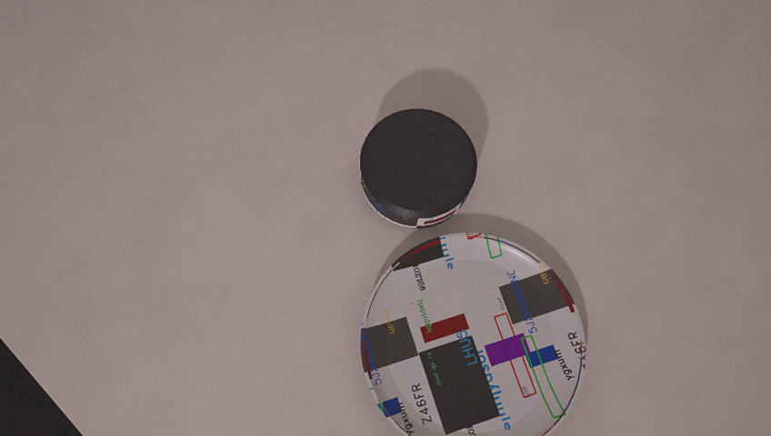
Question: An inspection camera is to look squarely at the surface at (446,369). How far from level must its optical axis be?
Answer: 90°

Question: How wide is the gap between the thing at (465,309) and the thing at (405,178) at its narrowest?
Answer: 1.1 centimeters

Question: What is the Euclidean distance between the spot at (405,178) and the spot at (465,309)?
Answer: 10.3 centimeters

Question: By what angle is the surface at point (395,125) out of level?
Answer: 0°

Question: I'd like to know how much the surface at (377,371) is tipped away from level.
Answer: 28°

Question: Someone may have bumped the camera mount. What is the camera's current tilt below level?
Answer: 74°

